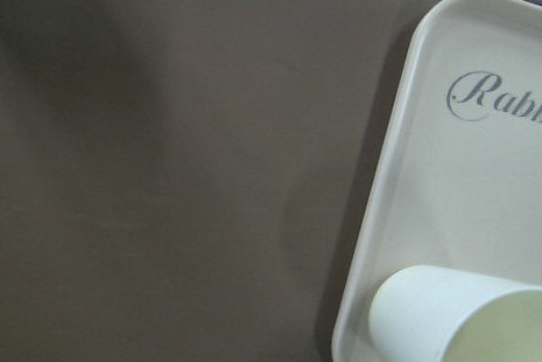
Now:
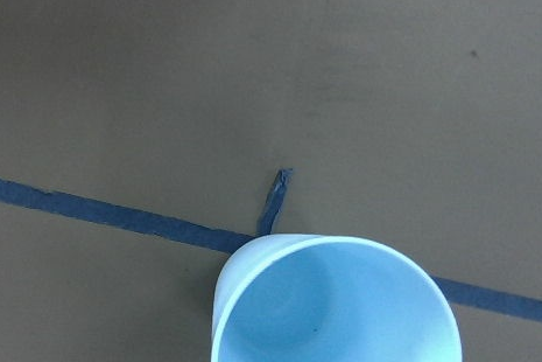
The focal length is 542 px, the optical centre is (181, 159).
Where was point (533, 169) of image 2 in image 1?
out of view
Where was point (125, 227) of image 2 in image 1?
out of view
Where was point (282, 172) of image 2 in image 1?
out of view
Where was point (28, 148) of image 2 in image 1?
out of view
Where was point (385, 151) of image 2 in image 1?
out of view
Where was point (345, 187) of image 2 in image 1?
out of view
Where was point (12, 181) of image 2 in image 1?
out of view
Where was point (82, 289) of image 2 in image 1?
out of view
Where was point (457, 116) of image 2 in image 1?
out of view
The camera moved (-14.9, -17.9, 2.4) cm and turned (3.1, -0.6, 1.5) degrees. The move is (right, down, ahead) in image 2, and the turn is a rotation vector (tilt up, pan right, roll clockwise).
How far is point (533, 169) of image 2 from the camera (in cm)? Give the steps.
Match in image 1: out of view, so can't triangulate
Depth by eye ≈ 25.1 cm
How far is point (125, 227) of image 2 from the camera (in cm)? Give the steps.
Match in image 1: out of view, so can't triangulate
Depth by eye ≈ 24.1 cm
